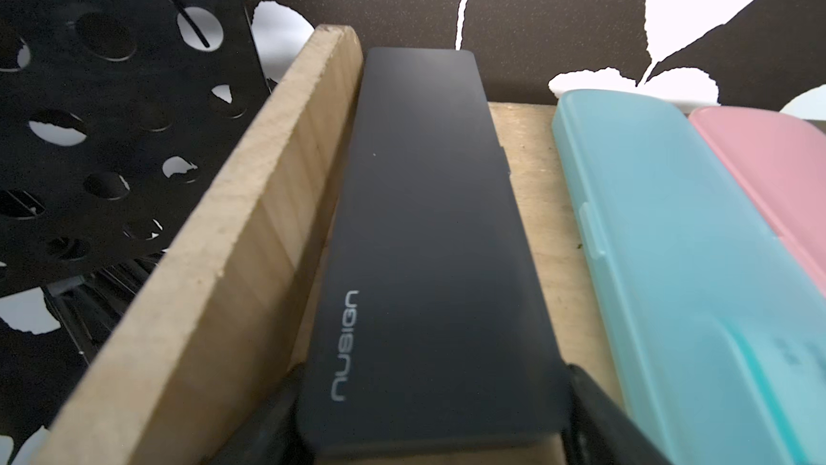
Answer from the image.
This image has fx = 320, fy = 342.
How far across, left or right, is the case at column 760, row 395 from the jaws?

Right 8.7 cm

